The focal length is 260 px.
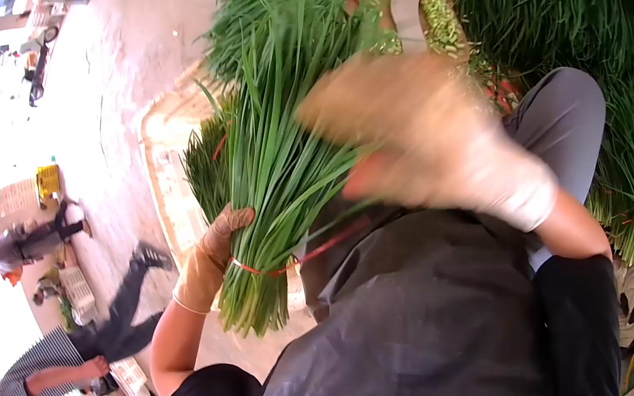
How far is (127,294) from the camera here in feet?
3.273

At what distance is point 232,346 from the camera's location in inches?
51.62

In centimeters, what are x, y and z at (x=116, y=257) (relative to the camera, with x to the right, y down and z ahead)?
(-179.1, 49.0, 177.9)

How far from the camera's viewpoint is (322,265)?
18.32 inches

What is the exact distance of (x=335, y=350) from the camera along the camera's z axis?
21.5 cm

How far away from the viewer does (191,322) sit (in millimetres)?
319

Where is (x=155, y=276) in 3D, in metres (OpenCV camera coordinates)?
(-1.048, 0.482, 1.395)

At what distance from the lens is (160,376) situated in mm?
260

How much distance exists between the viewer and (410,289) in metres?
0.235

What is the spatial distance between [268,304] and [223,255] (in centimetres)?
9.1

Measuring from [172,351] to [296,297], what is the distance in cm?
35.9

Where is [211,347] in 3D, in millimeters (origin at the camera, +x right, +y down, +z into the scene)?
(-649, 896, 1298)

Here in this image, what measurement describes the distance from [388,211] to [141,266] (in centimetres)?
137.6

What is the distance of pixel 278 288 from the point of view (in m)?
0.344

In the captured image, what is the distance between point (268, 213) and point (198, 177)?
0.664 m

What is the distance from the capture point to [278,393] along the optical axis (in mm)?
195
